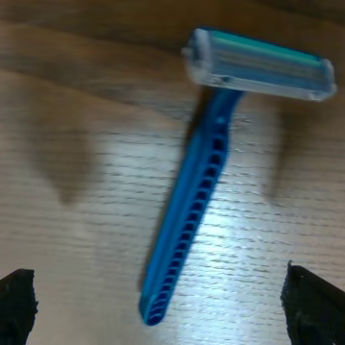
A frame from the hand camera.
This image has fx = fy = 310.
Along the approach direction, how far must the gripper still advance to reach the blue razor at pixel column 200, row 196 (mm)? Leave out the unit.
20
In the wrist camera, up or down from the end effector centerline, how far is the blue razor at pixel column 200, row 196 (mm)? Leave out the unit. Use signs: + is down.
-19
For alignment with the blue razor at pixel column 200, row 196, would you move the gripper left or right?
right
